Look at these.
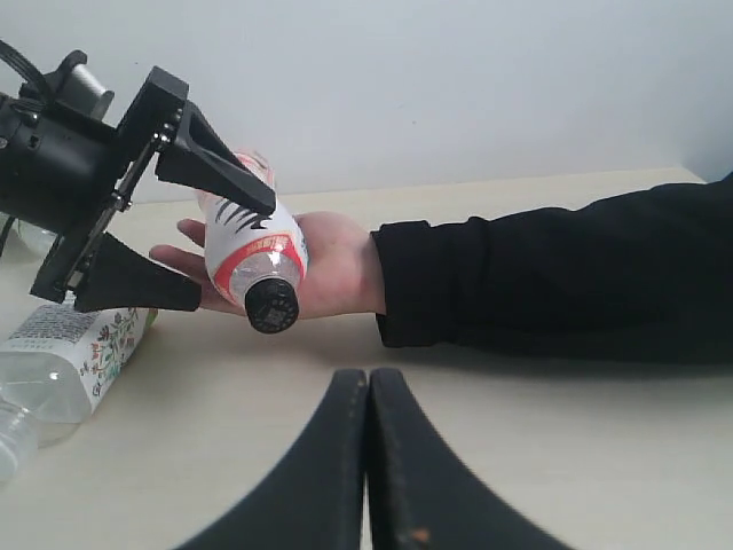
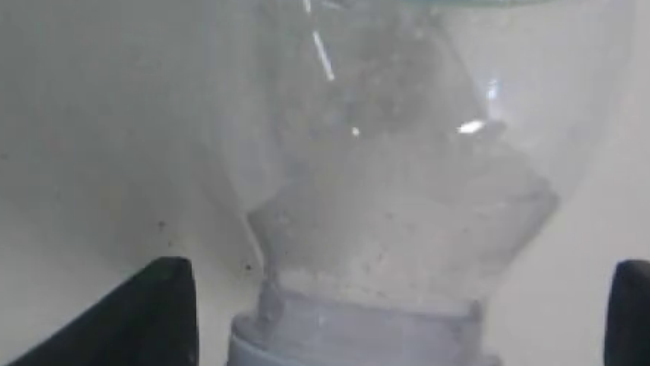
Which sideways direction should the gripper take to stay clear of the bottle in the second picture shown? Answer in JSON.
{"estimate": "left"}
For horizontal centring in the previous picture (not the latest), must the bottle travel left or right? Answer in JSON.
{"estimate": "right"}
